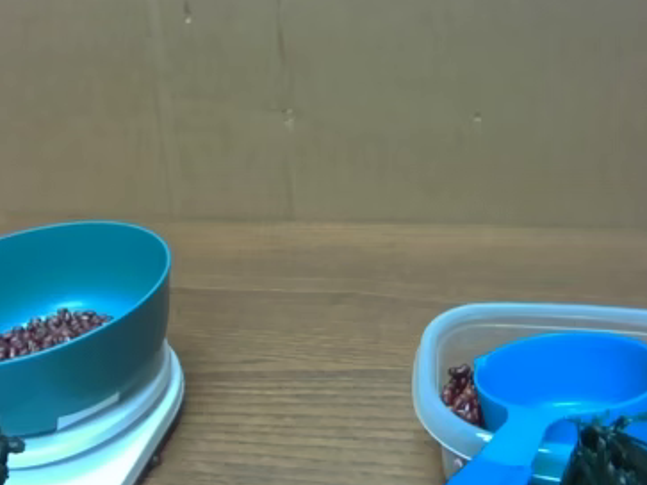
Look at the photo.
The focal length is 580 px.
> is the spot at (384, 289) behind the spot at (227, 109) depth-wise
no
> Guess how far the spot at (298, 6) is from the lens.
Roughly 0.563 meters from the viewpoint.
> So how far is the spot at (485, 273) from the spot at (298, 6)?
Approximately 0.311 meters.
